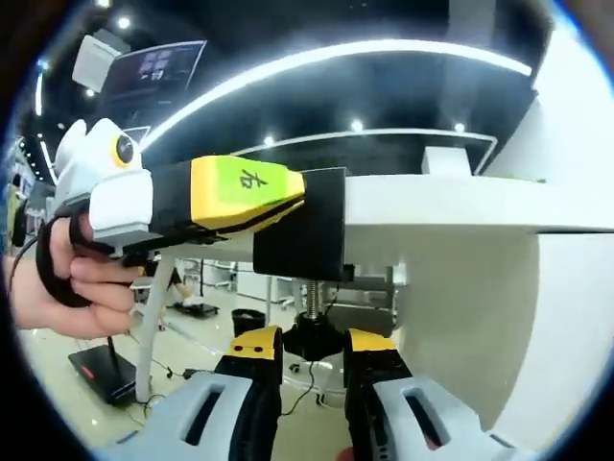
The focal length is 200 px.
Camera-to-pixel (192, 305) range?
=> 5.6 feet
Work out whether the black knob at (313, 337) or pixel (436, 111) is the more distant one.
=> pixel (436, 111)
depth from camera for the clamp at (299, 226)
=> 0.3 feet
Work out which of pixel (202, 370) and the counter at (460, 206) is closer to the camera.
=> the counter at (460, 206)
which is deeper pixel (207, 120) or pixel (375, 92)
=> pixel (207, 120)
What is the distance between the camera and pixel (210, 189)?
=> 0.2 feet
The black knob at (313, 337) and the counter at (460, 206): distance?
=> 0.3 feet
